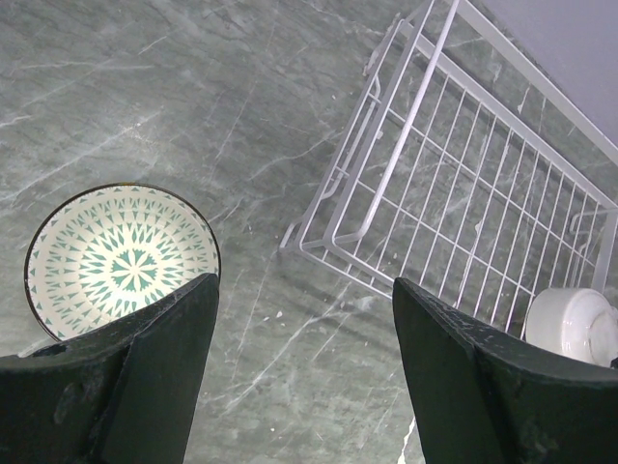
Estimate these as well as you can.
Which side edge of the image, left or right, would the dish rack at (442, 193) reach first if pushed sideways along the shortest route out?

right

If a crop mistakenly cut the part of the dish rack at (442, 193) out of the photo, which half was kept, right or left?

left

